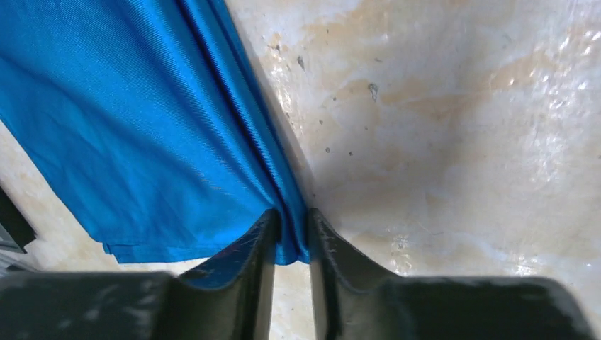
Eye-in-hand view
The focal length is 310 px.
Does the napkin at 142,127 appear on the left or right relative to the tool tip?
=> left
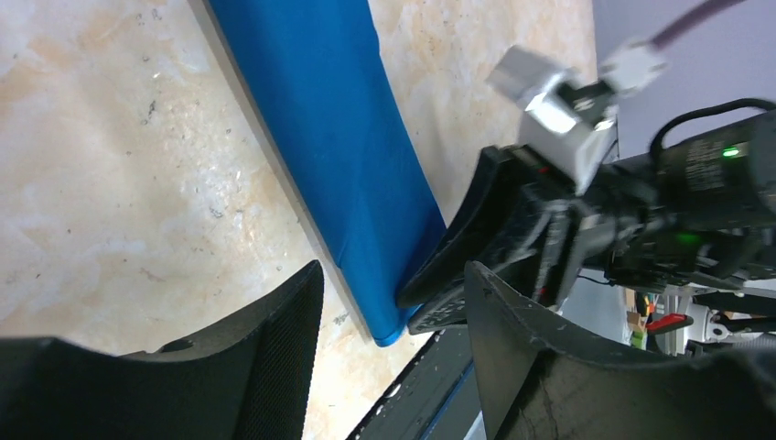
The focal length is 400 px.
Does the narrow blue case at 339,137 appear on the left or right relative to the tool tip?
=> left
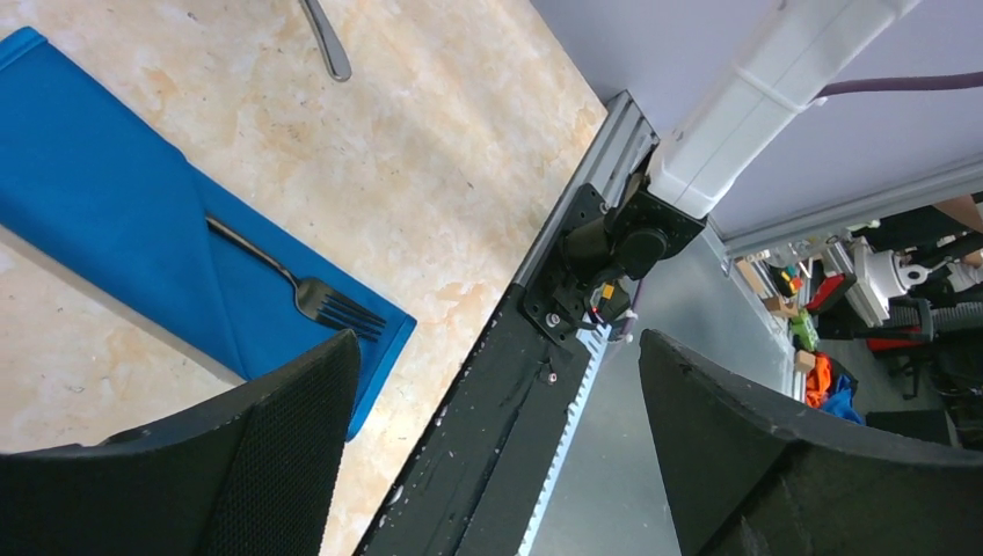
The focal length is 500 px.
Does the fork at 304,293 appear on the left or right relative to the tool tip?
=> left
